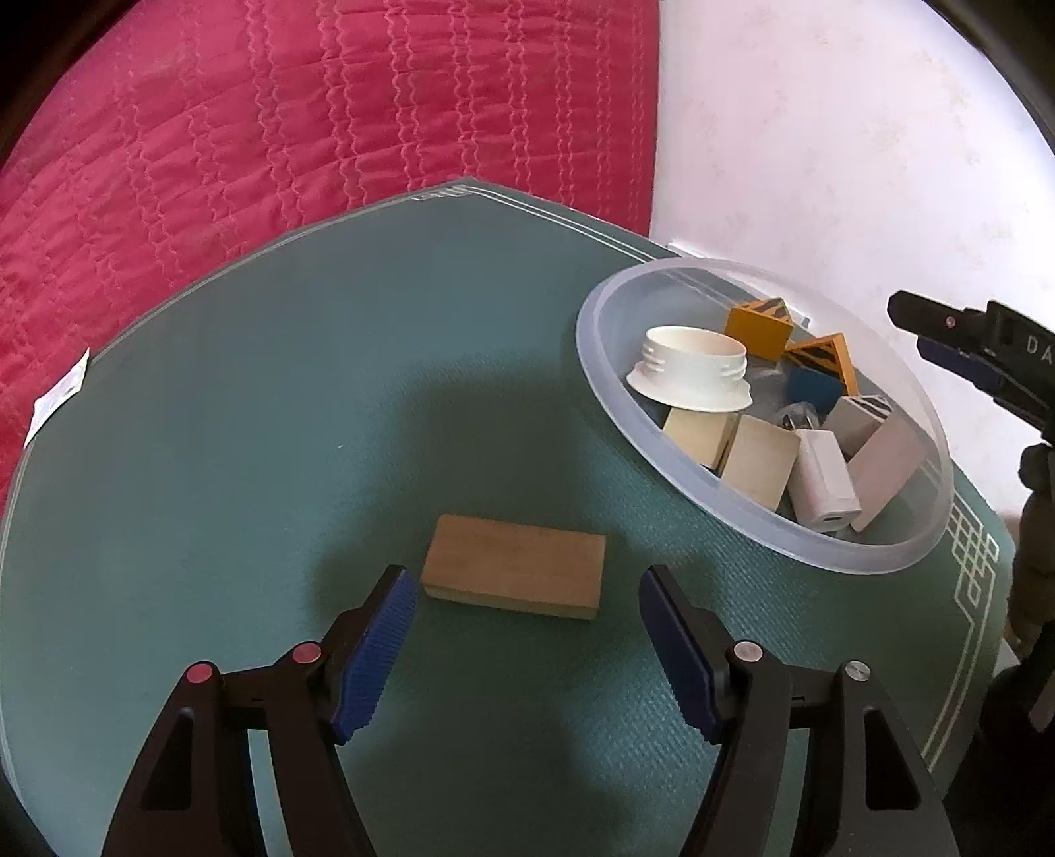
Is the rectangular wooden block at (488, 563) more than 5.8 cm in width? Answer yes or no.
No.

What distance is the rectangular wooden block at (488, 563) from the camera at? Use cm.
The camera is 12.6 cm from the rectangular wooden block at (488, 563).

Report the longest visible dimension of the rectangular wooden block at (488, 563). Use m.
It measures roughly 0.056 m.

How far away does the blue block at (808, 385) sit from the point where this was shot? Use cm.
Roughly 18.4 cm.

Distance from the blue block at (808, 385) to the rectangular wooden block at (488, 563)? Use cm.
About 19.2 cm apart.

